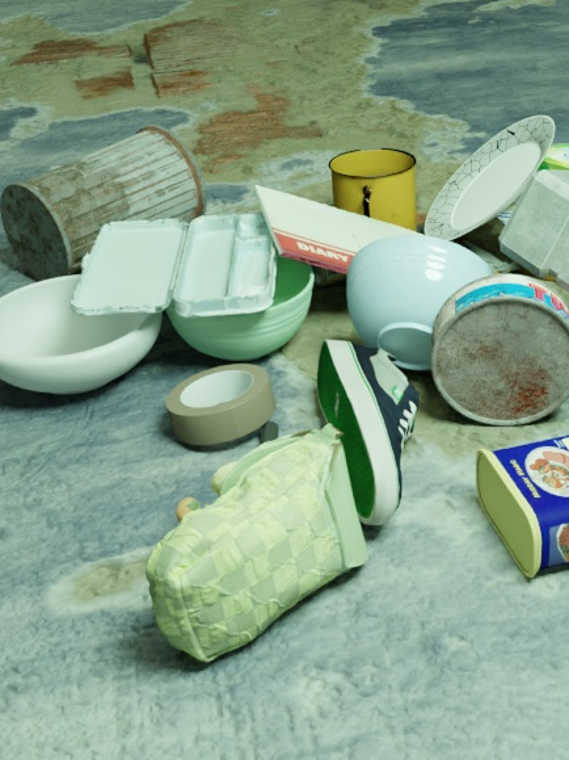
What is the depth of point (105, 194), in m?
1.32
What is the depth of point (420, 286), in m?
1.08
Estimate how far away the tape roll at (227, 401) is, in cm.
107.3
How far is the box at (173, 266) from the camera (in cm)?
117.1
